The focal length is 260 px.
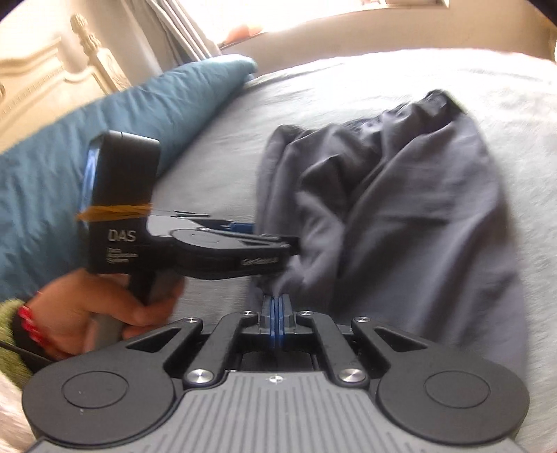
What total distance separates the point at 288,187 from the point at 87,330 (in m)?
0.255

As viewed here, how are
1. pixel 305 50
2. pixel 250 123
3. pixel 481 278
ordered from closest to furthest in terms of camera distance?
pixel 481 278 < pixel 250 123 < pixel 305 50

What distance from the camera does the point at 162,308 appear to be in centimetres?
17.2

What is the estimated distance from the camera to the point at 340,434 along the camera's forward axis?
1.54 inches

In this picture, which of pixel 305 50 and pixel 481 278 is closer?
pixel 481 278

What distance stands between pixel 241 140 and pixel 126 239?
1.376 ft

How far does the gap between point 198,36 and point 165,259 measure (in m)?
1.522

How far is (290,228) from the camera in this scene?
0.918ft

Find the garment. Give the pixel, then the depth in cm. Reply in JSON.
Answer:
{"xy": [400, 194], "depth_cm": 23.8}

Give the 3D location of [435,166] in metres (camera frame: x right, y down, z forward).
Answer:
(0.176, -0.081, 0.240)

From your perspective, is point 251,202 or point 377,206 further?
point 251,202

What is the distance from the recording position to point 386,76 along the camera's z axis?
484 mm

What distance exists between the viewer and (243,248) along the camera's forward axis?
0.151 metres

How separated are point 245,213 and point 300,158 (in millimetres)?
101

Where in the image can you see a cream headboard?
(41, 73)

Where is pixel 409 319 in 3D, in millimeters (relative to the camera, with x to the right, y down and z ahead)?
(105, 63, 178)

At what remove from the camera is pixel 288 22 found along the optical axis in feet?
3.486

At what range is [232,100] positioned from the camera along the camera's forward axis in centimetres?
70.7

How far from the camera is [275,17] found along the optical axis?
1.199 metres
